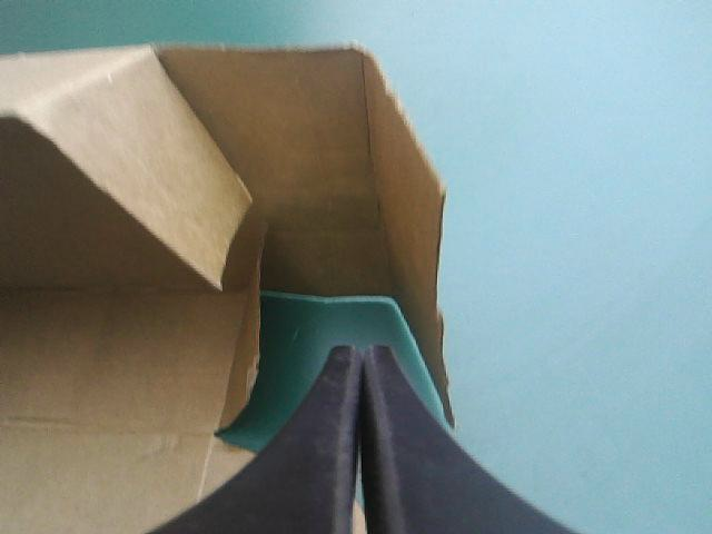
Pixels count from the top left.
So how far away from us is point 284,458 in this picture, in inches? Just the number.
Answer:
3.0
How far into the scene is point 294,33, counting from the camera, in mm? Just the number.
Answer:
530
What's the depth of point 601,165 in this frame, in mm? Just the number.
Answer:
409
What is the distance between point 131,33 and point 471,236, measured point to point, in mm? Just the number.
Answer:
407
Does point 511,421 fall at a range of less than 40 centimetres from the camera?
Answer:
yes
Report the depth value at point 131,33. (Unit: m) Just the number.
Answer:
0.560
